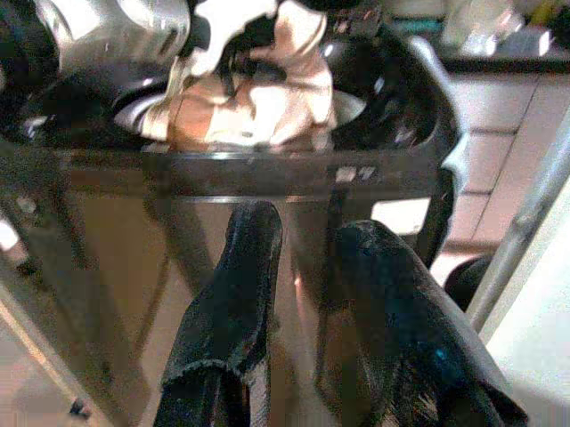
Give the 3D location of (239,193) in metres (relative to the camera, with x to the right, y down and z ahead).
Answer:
(-0.045, -0.013, 0.382)

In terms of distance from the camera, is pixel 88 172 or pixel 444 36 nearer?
pixel 88 172

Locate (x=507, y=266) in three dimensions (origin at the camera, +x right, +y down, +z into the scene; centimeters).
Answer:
(23.9, 6.5, 37.4)

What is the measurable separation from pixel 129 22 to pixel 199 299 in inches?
10.38

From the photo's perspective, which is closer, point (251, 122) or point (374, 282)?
point (374, 282)

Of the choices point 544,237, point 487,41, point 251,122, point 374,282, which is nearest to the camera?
point 374,282

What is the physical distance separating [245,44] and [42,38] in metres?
0.245

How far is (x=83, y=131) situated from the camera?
418 mm

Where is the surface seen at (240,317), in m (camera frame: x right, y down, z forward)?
(-0.007, 0.019, 0.062)

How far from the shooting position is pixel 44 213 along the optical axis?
1.357ft

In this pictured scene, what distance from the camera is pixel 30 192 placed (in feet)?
1.292

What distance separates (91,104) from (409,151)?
406 millimetres

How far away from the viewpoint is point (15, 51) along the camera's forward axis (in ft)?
0.765

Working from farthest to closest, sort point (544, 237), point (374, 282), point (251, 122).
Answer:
point (251, 122) > point (544, 237) > point (374, 282)

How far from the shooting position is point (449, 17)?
1000 millimetres

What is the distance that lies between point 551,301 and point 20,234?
585mm

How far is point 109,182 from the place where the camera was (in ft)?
1.264

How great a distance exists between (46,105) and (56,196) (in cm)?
11.0

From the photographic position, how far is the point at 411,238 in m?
0.417

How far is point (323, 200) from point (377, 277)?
313 millimetres

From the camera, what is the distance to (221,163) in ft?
1.175

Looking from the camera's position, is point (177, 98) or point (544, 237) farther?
point (177, 98)

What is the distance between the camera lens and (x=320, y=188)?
375 millimetres
